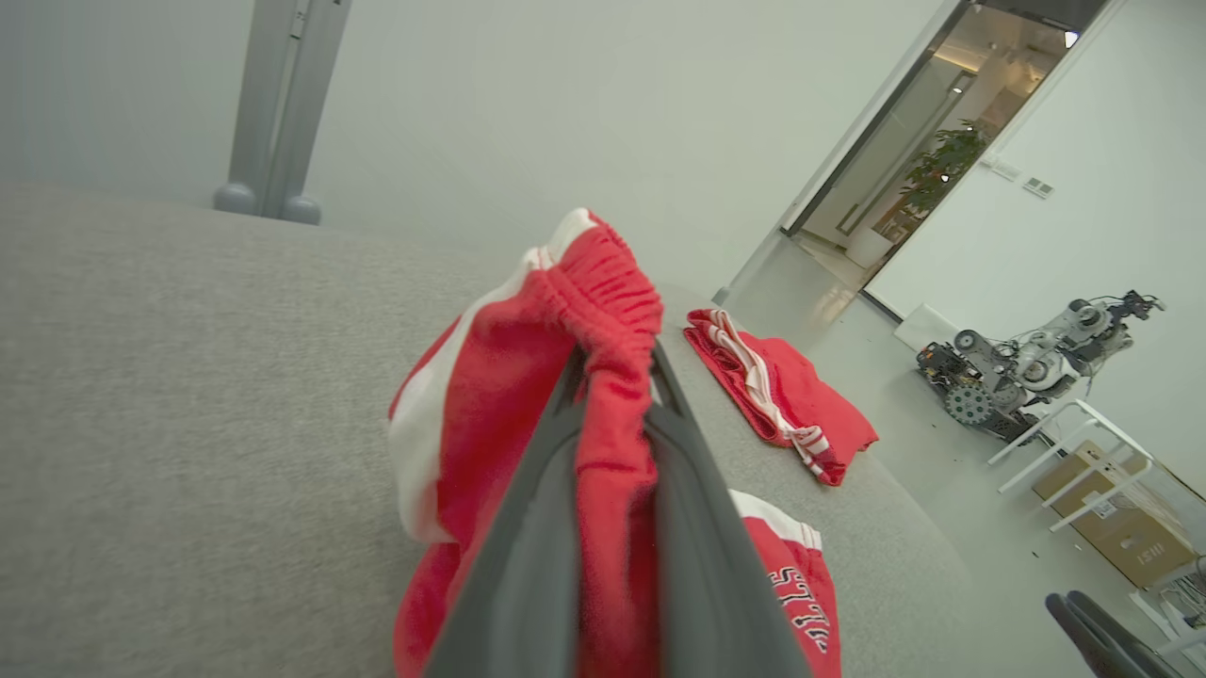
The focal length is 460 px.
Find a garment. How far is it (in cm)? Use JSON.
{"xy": [802, 417], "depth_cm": 42.8}
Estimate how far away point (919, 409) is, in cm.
218.1
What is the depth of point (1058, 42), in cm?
318.6
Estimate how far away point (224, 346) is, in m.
0.201
